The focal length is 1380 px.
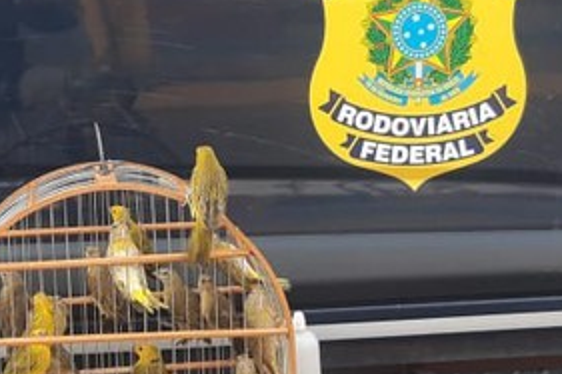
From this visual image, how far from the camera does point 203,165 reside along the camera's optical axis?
6.69 feet

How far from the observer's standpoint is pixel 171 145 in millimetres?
2568

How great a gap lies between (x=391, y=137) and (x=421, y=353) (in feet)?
1.51

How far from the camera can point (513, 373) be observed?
286 cm

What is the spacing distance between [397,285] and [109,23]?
743mm

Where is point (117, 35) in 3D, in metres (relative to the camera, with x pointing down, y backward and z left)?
(-0.28, -2.51, 0.30)

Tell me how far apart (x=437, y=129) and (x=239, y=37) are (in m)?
0.41

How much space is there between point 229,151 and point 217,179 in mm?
538

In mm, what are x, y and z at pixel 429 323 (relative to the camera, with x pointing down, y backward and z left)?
(268, -2713, -292)

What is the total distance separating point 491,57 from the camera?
260 centimetres

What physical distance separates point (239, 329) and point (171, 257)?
24 cm

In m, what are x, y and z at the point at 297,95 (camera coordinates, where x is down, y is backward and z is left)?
(-0.17, -2.57, -0.03)

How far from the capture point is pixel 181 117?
256 cm

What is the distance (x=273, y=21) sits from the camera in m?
2.54

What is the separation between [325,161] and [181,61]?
1.08 ft

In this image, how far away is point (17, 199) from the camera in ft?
7.52

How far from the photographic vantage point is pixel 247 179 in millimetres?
2607

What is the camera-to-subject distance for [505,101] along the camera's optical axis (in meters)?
2.62
